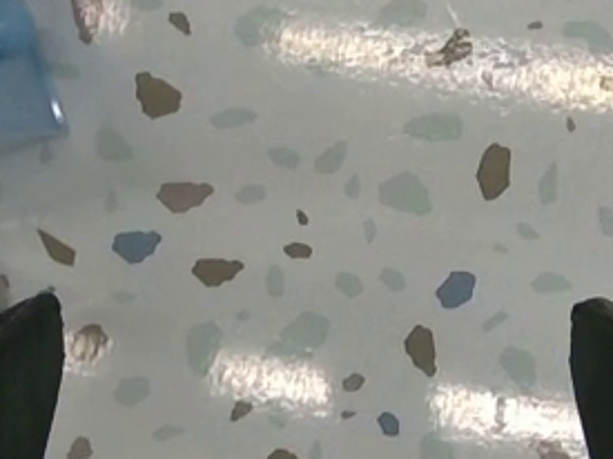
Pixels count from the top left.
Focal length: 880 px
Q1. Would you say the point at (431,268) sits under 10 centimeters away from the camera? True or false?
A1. false

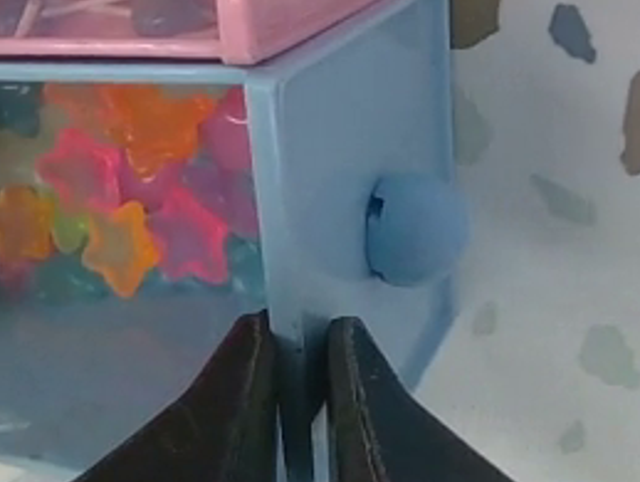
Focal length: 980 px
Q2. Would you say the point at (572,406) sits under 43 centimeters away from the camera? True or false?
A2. true

